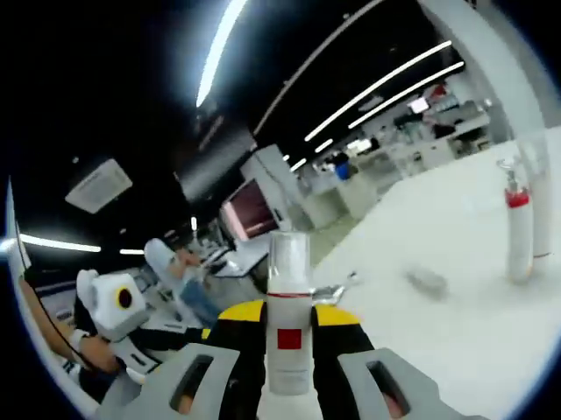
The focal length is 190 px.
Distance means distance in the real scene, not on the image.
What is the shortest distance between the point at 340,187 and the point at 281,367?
2.95m

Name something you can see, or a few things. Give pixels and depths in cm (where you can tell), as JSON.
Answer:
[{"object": "red-collared bottle", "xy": [519, 227]}, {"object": "white bottle", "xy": [289, 324], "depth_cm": 9.7}]

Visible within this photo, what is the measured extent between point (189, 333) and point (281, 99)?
357.3 centimetres

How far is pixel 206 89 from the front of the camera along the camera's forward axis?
1.54 m

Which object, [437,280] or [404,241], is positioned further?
[404,241]

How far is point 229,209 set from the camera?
86.4 centimetres

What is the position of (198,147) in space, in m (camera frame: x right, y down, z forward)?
(-0.401, -0.309, 0.688)

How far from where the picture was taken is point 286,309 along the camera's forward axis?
0.10 meters

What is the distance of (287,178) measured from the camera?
454.4cm

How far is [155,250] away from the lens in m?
0.97

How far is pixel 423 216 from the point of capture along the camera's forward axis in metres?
0.45

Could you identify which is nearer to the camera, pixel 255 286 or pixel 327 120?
pixel 255 286

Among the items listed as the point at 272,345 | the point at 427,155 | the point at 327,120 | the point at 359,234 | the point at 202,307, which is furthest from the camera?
the point at 327,120

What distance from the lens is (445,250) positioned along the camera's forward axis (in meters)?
0.28

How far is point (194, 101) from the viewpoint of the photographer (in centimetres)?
186.0

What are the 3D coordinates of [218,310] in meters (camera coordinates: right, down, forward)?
(-0.538, 0.675, 1.180)

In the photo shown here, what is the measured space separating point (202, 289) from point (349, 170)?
2.59 m

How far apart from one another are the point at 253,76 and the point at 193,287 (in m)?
2.75
